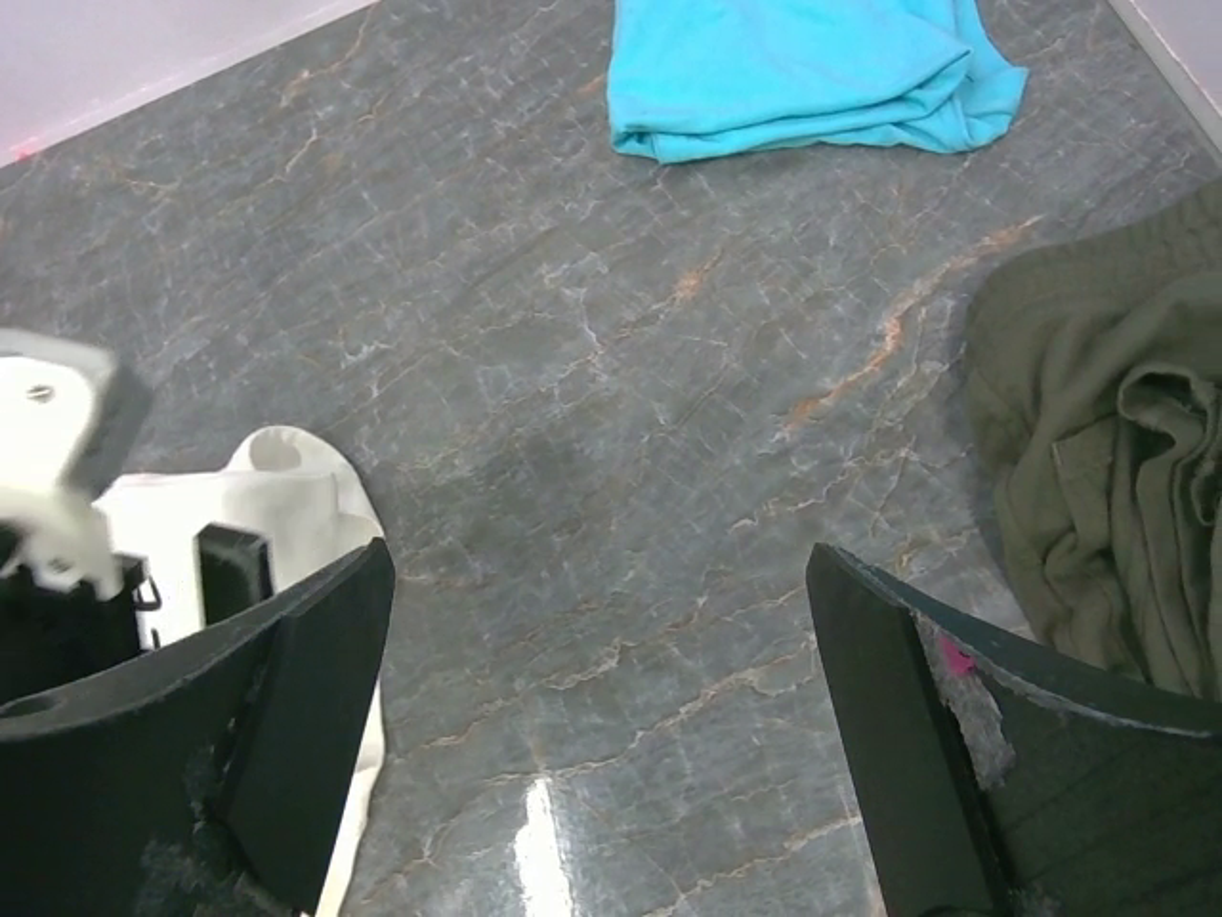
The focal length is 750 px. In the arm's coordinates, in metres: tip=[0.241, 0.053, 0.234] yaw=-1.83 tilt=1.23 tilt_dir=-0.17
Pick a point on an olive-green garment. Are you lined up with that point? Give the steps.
Olive-green garment: at (1096, 333)
Going straight down, the gripper lands at: (723, 660)
Offset right in the image ~ 0.164 m
Offset up in the image ~ 0.117 m
Image right, in the arm's axes = (cos(yaw), sin(yaw)) = (cos(-1.83), sin(-1.83)) = (-0.256, -0.967)
Image up, in the arm's axes = (-sin(yaw), cos(yaw)) = (0.967, -0.256)
Move = offset right * image right + offset up * image up = 0.164 * (-0.256, -0.967) + 0.117 * (0.967, -0.256) = (0.071, -0.189) m
Goal = tip + move = (0.241, 0.053) + (0.071, -0.189) = (0.312, -0.136) m
Length of the move = sqrt(0.071**2 + (-0.189)**2) = 0.202 m
Lined up (within 0.02 m)? 0.202 >= 0.02, so no
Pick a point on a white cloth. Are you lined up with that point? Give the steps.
White cloth: at (287, 488)
Going straight down, the gripper lands at: (723, 660)
Offset right in the image ~ -0.215 m
Offset up in the image ~ 0.090 m
Image right, in the arm's axes = (cos(yaw), sin(yaw)) = (cos(-1.83), sin(-1.83)) = (-0.256, -0.967)
Image up, in the arm's axes = (-sin(yaw), cos(yaw)) = (0.967, -0.256)
Move = offset right * image right + offset up * image up = -0.215 * (-0.256, -0.967) + 0.090 * (0.967, -0.256) = (0.142, 0.185) m
Goal = tip + move = (0.241, 0.053) + (0.142, 0.185) = (0.383, 0.238) m
Length of the move = sqrt(0.142**2 + 0.185**2) = 0.233 m
Lined up (within 0.02 m)? 0.233 >= 0.02, so no
